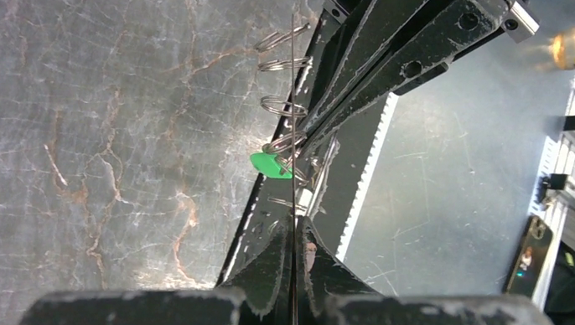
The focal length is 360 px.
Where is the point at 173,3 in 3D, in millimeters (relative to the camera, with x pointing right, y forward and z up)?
(-98, 323, 138)

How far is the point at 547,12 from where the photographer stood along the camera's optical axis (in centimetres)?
60.2

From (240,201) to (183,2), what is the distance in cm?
18.6

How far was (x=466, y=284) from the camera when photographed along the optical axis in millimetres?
506

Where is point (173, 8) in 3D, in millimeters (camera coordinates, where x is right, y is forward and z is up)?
(-99, 323, 133)

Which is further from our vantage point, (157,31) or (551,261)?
(551,261)

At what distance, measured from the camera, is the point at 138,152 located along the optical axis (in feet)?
1.02

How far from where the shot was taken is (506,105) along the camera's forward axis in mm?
551

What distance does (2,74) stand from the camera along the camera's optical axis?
0.879 ft

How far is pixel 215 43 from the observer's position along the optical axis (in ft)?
1.12

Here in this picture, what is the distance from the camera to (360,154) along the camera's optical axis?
416 mm

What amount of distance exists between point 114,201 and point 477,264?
491 mm

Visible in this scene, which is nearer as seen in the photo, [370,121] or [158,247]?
[158,247]

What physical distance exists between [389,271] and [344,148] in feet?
0.54

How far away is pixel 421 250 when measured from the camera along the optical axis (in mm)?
463

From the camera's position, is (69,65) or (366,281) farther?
(366,281)

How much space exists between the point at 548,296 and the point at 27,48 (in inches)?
33.07
